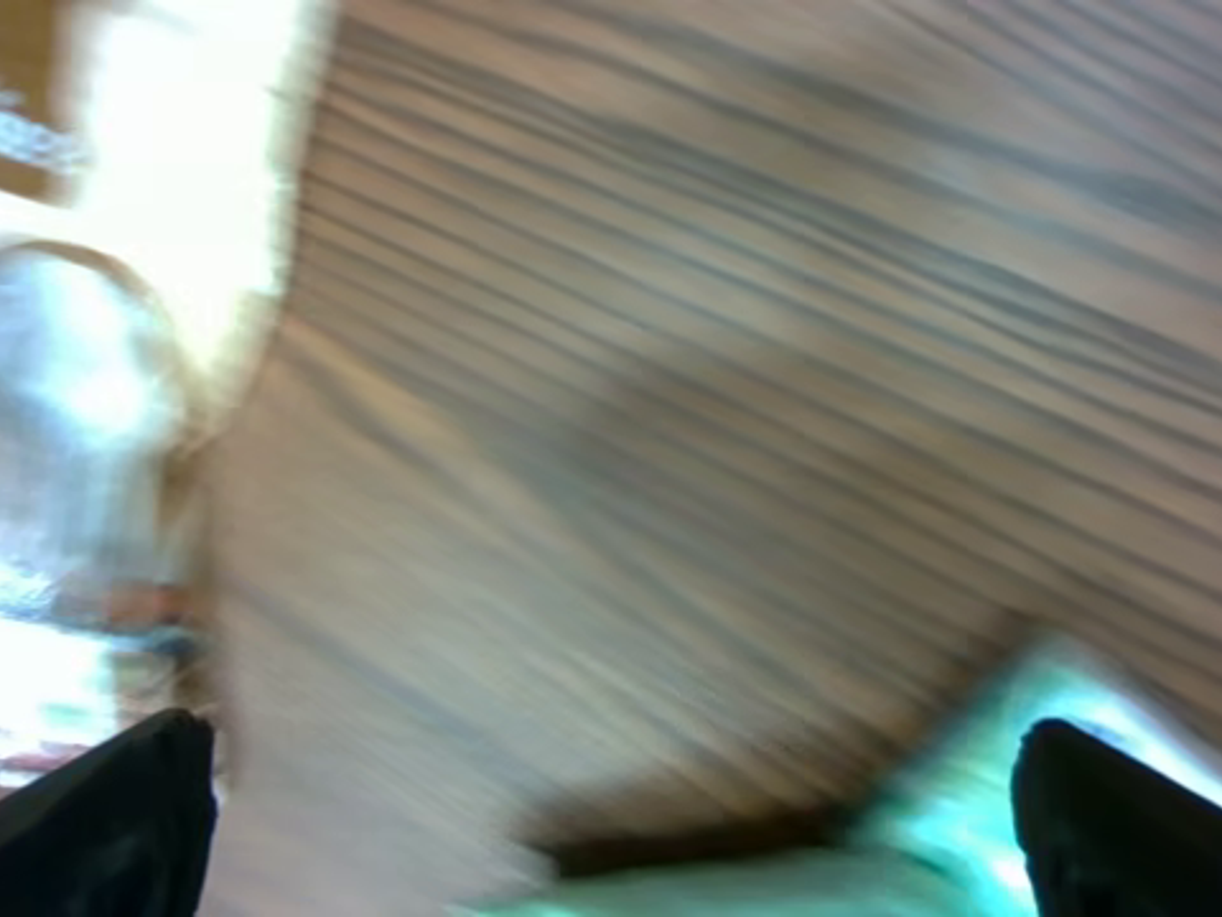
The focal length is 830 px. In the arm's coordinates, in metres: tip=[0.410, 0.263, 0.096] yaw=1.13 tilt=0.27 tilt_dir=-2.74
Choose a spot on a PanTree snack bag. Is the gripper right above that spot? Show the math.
PanTree snack bag: pixel (67, 131)
Going straight down, the gripper lands at: (723, 503)
Offset right in the picture ≈ -0.149 m
Offset up in the picture ≈ 0.081 m
Picture right, in the arm's axes = (cos(yaw), sin(yaw)) = (cos(1.13), sin(1.13)) = (0.427, 0.904)
Picture up, in the arm's axes = (-sin(yaw), cos(yaw)) = (-0.904, 0.427)
Move = offset right * picture right + offset up * picture up = -0.149 * (0.427, 0.904) + 0.081 * (-0.904, 0.427) = (-0.137, -0.100) m
Goal = tip + move = (0.410, 0.263) + (-0.137, -0.100) = (0.273, 0.163) m
Distance to move = sqrt((-0.137)^2 + (-0.100)^2) = 0.170 m
Lined up (within 0.02 m)? 0.170 >= 0.02, so no
